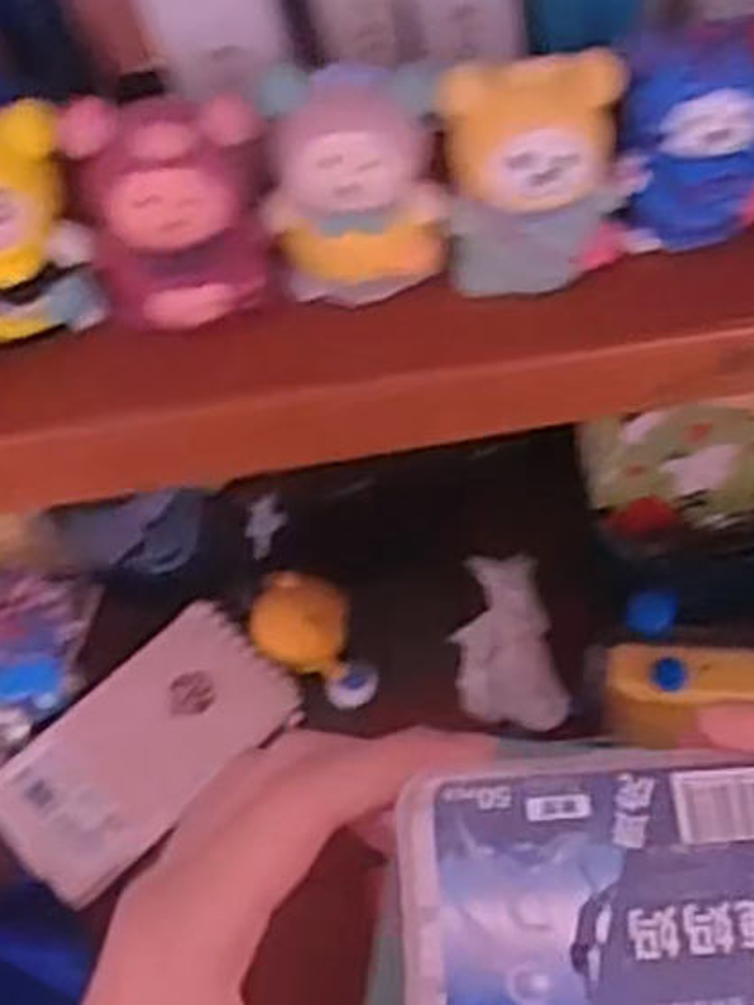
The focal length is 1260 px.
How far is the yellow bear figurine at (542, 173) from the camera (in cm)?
28.0
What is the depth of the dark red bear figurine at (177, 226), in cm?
26.7
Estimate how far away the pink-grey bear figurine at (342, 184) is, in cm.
27.8
